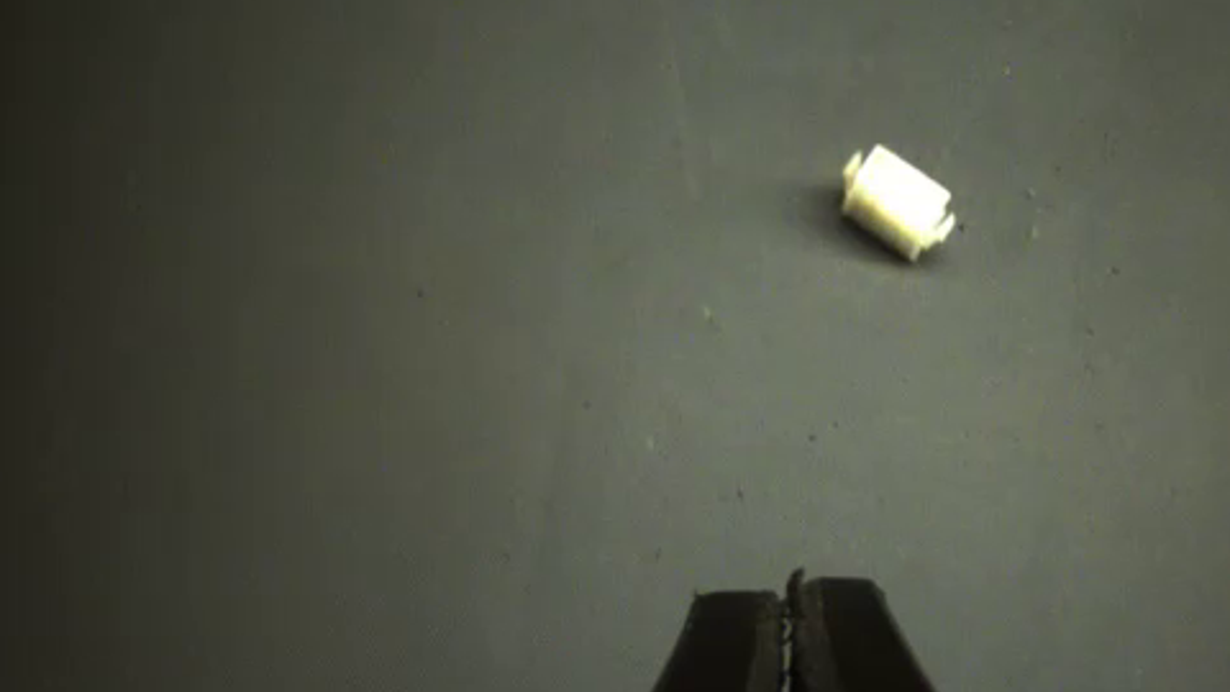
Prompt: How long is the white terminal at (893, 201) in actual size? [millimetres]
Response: 24 mm

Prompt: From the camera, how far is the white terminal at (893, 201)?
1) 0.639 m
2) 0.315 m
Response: 2

